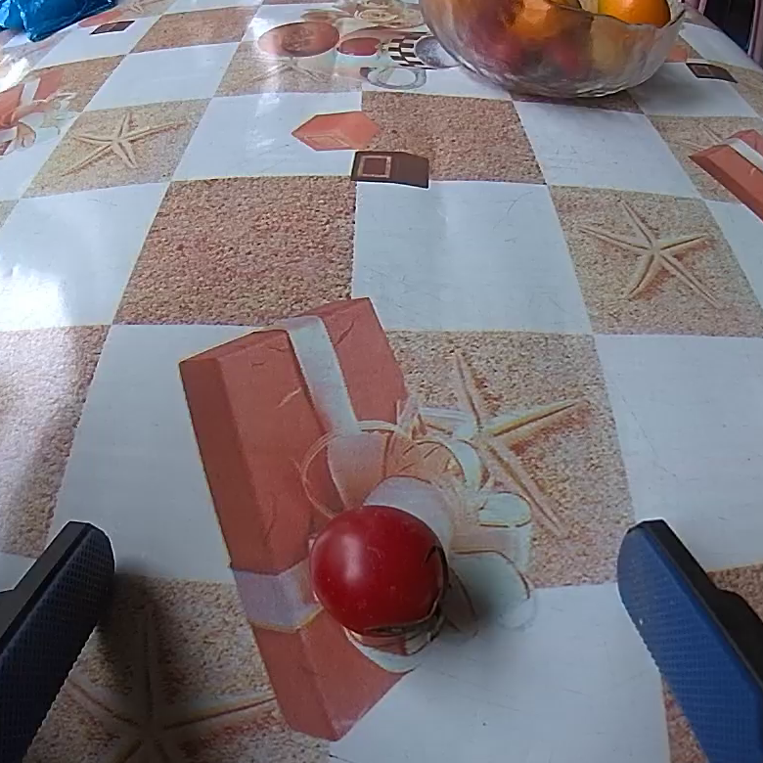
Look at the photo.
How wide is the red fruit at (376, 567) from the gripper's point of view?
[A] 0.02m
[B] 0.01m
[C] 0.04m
[A] 0.02m
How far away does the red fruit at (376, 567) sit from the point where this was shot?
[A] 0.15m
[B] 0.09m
[B] 0.09m
